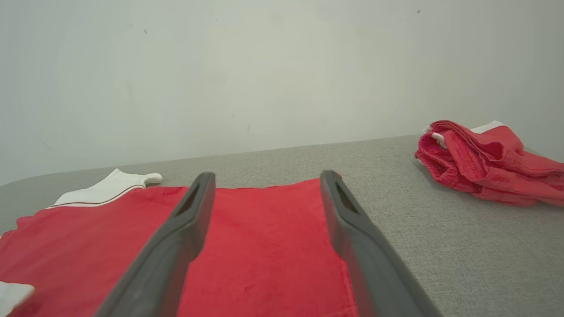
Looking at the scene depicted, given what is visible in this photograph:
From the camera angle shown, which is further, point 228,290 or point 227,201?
point 227,201

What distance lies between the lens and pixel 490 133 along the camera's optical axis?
36.8 cm

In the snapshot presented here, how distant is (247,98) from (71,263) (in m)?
0.47

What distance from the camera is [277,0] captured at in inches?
21.64

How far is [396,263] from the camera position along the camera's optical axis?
6.7 cm

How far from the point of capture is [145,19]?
57.4 cm

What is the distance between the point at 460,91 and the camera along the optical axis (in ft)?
1.96

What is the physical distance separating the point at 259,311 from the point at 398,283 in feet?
0.56

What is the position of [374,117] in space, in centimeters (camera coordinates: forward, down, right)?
(63.1, -9.7, 21.7)

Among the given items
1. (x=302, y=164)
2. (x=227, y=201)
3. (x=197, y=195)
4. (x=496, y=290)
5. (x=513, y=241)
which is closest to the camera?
(x=197, y=195)

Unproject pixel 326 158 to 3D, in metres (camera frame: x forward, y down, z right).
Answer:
(0.423, 0.000, 0.070)

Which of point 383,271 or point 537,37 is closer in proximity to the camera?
point 383,271

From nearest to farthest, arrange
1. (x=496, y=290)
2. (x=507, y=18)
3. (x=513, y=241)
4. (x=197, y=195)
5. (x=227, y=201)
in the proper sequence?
(x=197, y=195) < (x=496, y=290) < (x=513, y=241) < (x=227, y=201) < (x=507, y=18)

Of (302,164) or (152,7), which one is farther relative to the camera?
(152,7)

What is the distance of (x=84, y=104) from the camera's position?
65.6 cm

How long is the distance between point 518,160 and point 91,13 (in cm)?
79.6

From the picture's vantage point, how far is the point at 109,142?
2.274 feet

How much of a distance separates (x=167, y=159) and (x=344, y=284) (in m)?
0.62

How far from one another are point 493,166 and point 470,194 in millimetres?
43

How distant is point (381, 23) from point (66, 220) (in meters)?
0.65

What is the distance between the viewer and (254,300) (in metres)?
0.21

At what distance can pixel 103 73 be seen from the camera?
624 mm

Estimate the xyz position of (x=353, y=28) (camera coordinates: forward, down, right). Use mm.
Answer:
(562, -271, 148)
